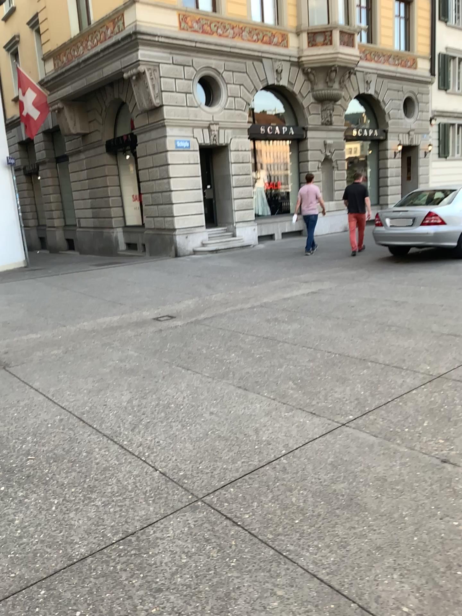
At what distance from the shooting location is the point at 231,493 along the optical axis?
2.55m

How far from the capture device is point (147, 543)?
2.24 metres

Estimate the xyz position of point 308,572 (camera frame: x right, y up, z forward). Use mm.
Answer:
(294, -1029, 1983)

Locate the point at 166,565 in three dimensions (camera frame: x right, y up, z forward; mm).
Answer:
(-269, -1058, 2094)

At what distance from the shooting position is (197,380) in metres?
4.26

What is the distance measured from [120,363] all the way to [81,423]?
1.34 m

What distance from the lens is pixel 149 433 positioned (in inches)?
130

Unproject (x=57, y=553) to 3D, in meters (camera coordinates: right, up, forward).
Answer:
(-0.76, -1.07, 2.23)

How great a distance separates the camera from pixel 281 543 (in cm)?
215

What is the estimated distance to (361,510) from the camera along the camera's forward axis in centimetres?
234

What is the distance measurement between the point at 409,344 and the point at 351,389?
120cm

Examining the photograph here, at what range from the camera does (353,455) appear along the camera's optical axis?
9.29 feet

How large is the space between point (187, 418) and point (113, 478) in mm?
809

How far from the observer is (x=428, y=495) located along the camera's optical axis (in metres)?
2.40

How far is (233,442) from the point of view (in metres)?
3.09

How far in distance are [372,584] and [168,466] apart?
51.4 inches

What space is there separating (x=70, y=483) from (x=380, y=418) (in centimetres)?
190
